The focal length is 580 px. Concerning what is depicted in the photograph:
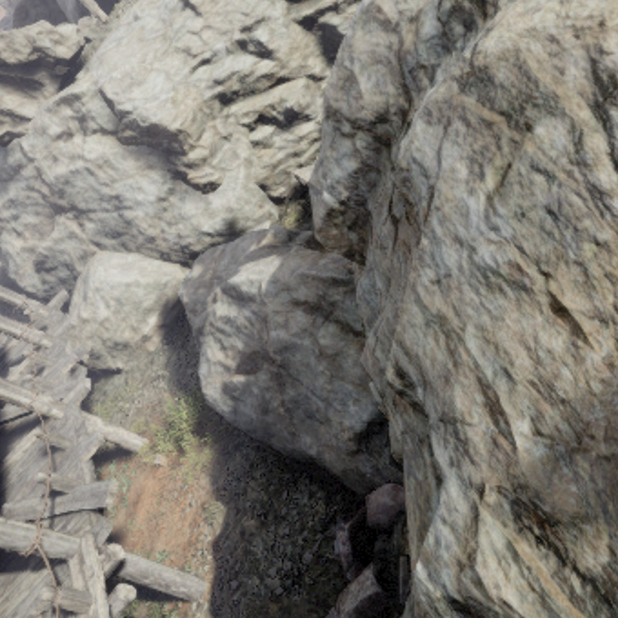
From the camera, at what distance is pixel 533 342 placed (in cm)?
212

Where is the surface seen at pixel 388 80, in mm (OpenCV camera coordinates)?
(570, -1576, 4096)

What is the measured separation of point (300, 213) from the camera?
15.7 meters

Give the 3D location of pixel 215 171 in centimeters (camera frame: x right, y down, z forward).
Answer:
(-235, -352, 1556)

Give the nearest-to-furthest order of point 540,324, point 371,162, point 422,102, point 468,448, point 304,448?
point 540,324 → point 468,448 → point 422,102 → point 371,162 → point 304,448

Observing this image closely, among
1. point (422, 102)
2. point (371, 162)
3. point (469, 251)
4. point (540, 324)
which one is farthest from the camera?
point (371, 162)

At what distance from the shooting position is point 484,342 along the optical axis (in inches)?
91.5

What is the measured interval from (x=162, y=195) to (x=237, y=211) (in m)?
2.23

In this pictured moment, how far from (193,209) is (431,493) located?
1437 centimetres

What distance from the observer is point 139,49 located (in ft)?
51.8

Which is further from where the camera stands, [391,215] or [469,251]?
[391,215]

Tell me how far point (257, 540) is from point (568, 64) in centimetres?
1005

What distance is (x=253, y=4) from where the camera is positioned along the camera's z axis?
1484cm

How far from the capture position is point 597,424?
186 centimetres

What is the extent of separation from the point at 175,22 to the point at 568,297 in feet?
52.6

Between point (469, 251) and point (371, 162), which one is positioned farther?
point (371, 162)

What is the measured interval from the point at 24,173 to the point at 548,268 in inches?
736

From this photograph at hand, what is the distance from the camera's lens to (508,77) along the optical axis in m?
2.48

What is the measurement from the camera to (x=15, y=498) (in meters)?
12.6

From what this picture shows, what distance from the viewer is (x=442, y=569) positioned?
2.33 metres

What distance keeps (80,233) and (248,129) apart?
20.3 ft

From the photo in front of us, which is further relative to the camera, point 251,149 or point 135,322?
point 135,322

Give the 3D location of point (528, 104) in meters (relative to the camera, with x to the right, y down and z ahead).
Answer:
(0.91, -0.83, 2.36)
